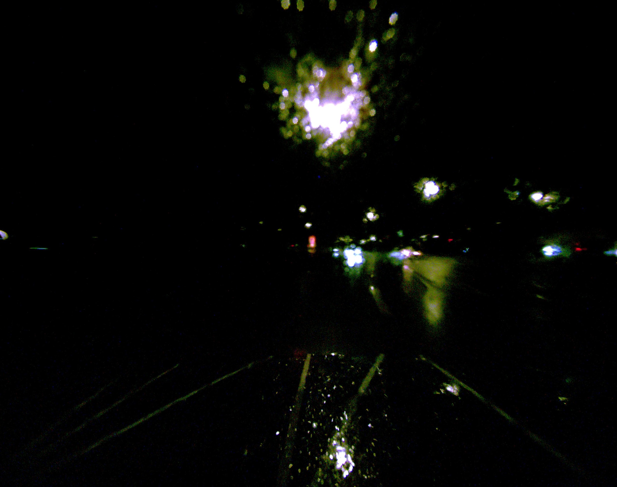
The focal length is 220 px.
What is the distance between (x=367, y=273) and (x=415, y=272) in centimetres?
287

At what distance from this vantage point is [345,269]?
1475cm

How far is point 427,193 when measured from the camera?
34.7m

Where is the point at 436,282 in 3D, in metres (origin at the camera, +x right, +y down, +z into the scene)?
(5.39, 1.55, 9.20)

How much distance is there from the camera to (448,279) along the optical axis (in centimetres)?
981

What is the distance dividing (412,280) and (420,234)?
29171 mm

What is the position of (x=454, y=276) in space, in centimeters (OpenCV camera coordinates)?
(742, 155, 1110)

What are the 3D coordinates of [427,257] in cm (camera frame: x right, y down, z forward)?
(1444, 146, 2665)

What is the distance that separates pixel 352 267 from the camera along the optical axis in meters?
15.6

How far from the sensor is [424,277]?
35.7 ft

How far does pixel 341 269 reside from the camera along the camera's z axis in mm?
14378

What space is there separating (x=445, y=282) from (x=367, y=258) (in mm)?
16944

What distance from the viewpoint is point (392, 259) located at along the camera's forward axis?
84.1ft

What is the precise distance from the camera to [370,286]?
847 centimetres

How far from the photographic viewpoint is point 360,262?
21.0m
